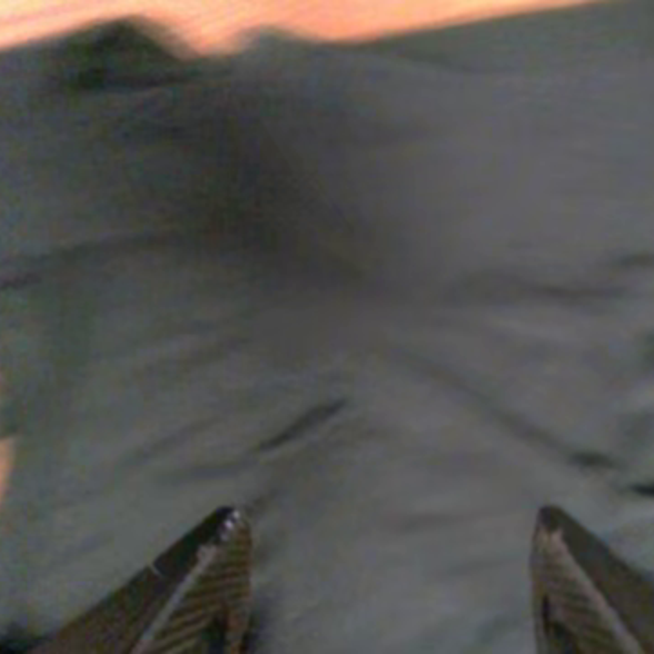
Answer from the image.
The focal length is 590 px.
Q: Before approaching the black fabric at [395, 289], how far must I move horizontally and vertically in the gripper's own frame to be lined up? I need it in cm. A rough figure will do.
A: right by 1 cm / down by 4 cm
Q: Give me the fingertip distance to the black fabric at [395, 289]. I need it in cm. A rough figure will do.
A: approx. 20 cm
